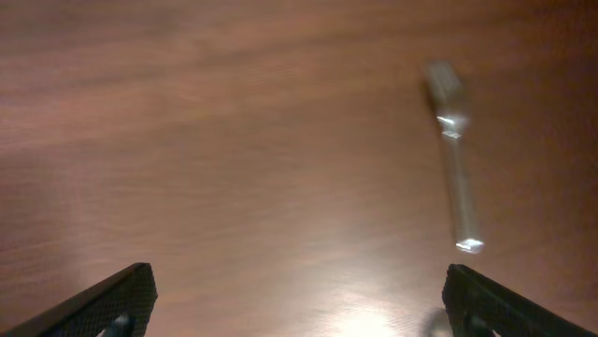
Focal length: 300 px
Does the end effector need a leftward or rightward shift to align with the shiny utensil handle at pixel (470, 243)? right
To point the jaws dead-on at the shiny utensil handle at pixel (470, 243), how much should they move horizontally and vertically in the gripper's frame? Right by 17.1 cm, down by 12.1 cm
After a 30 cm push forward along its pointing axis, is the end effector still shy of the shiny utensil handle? No
